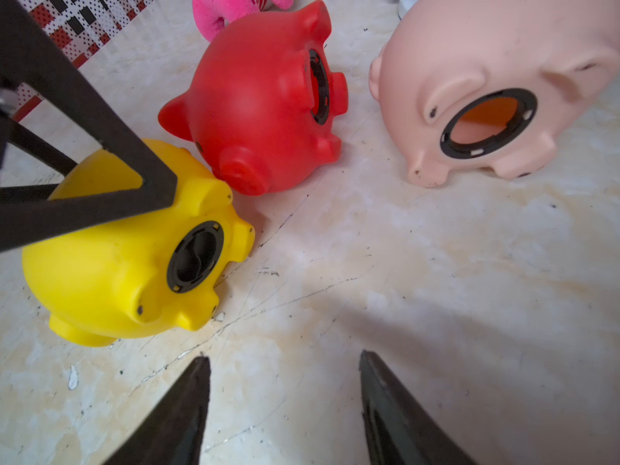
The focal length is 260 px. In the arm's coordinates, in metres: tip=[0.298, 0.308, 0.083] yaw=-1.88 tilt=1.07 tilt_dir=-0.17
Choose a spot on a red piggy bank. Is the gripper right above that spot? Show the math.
Red piggy bank: at (257, 109)
Spot straight below the gripper: (311, 390)
Gap right in the picture ≈ -0.011 m
Gap up in the picture ≈ 0.126 m
Picture right, in the arm's axes = (cos(yaw), sin(yaw)) = (cos(-1.88), sin(-1.88)) = (-0.304, -0.953)
Picture up, in the arm's axes = (-sin(yaw), cos(yaw)) = (0.953, -0.304)
Move = gap right × picture right + gap up × picture up = -0.011 × (-0.304, -0.953) + 0.126 × (0.953, -0.304) = (0.123, -0.028) m
New position = tip + move = (0.298, 0.308) + (0.123, -0.028) = (0.421, 0.280) m
Distance to move = √(0.123² + (-0.028)²) = 0.126 m
Lined up (within 0.02 m)? 0.126 ≥ 0.02, so no
